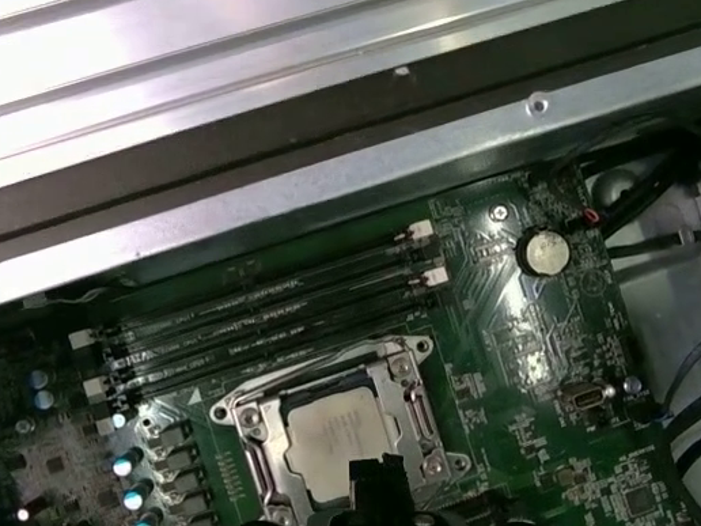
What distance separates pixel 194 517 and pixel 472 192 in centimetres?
18.9

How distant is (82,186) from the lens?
0.089 metres

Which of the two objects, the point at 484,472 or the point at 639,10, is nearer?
the point at 639,10

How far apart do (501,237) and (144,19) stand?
0.662 ft

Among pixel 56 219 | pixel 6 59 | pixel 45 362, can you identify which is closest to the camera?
pixel 56 219

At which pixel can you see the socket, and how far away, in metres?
(254,449), 0.232 metres

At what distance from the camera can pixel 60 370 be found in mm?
231

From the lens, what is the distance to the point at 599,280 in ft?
0.817

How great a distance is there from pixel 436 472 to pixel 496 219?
11.6 centimetres

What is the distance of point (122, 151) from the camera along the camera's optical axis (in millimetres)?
90

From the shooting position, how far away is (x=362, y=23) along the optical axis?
271 mm

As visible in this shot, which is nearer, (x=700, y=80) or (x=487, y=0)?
(x=700, y=80)

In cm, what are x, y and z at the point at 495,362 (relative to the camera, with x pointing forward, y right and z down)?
(24.4, 6.6, 4.5)

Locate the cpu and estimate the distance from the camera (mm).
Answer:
(330, 443), 231 mm

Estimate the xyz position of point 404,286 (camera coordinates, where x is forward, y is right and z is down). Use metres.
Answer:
(0.239, 0.024, 0.010)

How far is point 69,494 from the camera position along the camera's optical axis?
0.230m

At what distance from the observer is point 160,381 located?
233mm

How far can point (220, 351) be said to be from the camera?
0.235 m

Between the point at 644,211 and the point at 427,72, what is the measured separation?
0.221 metres
